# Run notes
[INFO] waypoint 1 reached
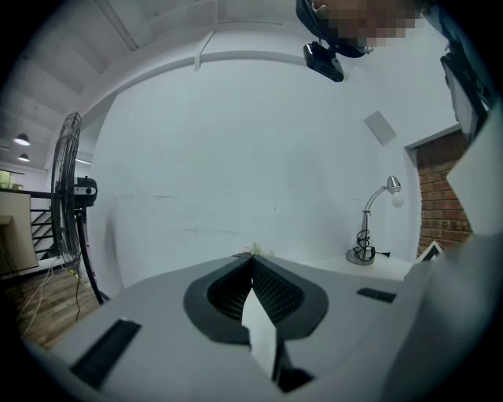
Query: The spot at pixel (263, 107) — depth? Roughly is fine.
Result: about 54 centimetres
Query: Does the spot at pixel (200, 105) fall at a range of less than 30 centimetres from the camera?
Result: no
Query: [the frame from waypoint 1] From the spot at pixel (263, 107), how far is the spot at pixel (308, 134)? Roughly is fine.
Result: about 28 centimetres
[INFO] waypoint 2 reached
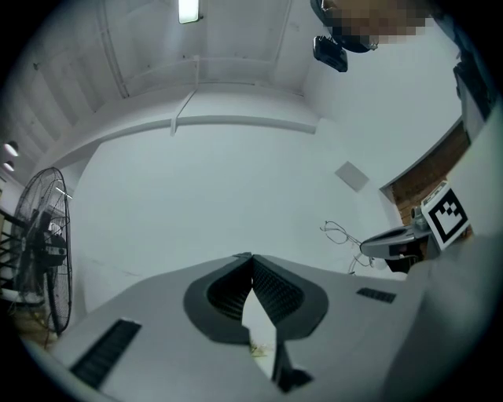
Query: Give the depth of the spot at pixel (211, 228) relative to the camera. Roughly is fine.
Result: about 50 centimetres
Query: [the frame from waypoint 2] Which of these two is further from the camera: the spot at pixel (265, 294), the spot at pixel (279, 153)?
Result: the spot at pixel (279, 153)
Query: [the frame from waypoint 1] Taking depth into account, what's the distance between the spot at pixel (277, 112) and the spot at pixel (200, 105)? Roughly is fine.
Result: about 43 centimetres
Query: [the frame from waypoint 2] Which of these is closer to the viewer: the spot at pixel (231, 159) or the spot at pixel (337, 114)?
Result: the spot at pixel (231, 159)
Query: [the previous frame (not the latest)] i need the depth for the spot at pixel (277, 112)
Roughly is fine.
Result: about 54 centimetres
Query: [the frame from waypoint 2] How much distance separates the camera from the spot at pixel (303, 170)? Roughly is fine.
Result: about 72 centimetres
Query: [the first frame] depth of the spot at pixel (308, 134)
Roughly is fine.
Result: about 54 centimetres
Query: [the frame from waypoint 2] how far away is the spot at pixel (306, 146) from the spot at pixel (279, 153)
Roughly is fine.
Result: about 29 centimetres
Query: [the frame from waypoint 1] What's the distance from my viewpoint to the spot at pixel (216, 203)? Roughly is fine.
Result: about 51 centimetres
